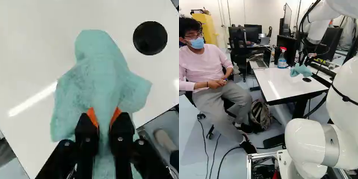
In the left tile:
How wide do my fingers need to spread to hold the black round disc at pixel (150, 37)?
(A) 15.4 cm (B) 26.9 cm (C) 8.8 cm
Answer: (C) 8.8 cm
What distance separates the tabletop at pixel (26, 40) from the camera?
(A) 19.1 cm (B) 37.7 cm (C) 26.9 cm
Answer: (B) 37.7 cm
Depth-wise, which is further back, the towel at pixel (102, 77) or the black round disc at pixel (150, 37)?
(A) the towel (B) the black round disc
Answer: (B) the black round disc
Find the distance between the black round disc at pixel (150, 37) and the tabletop at pixel (26, 40).
(A) 16.9 cm (B) 33.9 cm (C) 8.5 cm (D) 4.2 cm
Answer: (B) 33.9 cm
